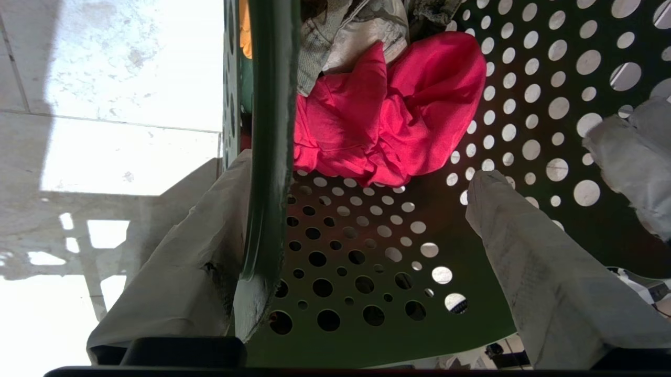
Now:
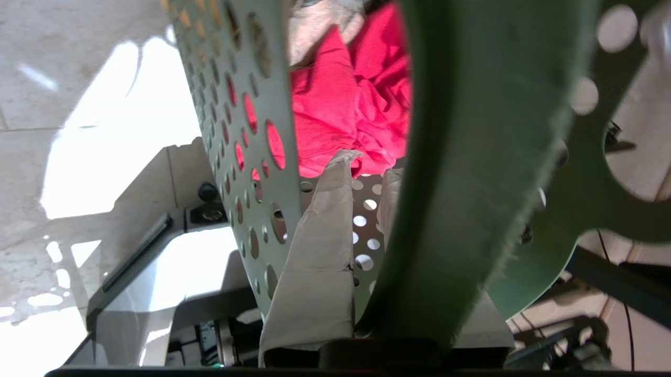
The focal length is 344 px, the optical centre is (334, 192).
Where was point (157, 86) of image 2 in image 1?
[81, 74]
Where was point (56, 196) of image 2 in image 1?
out of view
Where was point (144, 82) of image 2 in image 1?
[61, 66]
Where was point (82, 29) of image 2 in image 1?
out of view
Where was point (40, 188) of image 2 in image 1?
out of view
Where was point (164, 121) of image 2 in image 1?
[92, 123]
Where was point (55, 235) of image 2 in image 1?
out of view
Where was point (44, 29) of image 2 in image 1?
out of view
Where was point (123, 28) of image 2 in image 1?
out of view
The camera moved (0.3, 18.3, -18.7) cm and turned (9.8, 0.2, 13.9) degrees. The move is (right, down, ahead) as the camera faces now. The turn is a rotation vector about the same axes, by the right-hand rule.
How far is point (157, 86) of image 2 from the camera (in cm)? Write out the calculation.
Match in image 1: (81, 74)
Lens distortion: small
With the camera's turn undone = (81, 74) rotated by (-9.8, -0.2, -13.9) degrees = (73, 198)
Parallax in y = 198 - 86 = 112 px
Pixels from centre = 198 - 192 = 6 px
Depth = (focal length * move down - pixels from centre * move ahead) / parallax = (344 * 18.3 - 6 * (-18.7)) / 112 = (6295.2 - (-112.2)) / 112 = 6407.4 / 112 = 57.2 cm
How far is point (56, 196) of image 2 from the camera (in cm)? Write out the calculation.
Match in image 1: out of view, so can't triangulate
Estimated depth: about 57.4 cm
